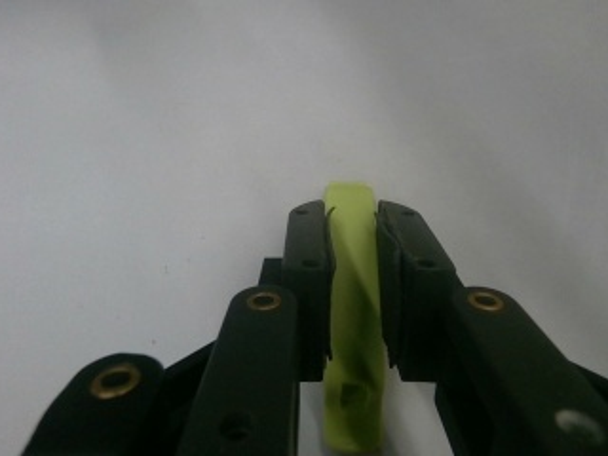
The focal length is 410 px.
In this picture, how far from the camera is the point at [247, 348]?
The depth is 2.4 inches.
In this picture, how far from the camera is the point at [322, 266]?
The depth is 3.1 inches.
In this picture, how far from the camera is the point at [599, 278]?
The depth is 4.2 inches.
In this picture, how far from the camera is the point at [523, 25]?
The depth is 6.1 inches.
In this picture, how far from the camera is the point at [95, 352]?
The depth is 4.2 inches.
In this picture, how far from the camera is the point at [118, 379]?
The depth is 2.4 inches.
